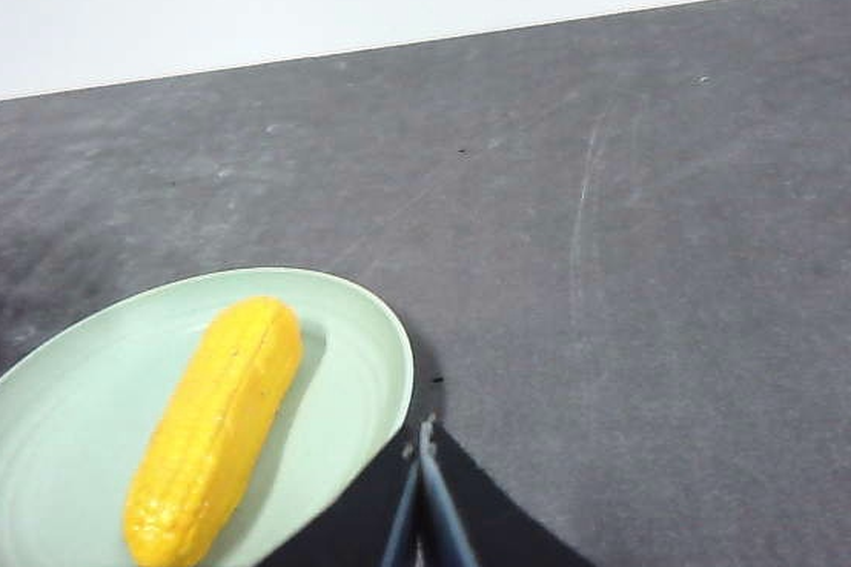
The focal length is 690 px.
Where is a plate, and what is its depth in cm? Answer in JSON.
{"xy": [31, 474], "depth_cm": 30.1}
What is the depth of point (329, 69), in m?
0.722
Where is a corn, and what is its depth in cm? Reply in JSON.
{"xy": [209, 438], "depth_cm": 25.3}
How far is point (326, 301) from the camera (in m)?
0.348
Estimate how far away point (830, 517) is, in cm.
23.1
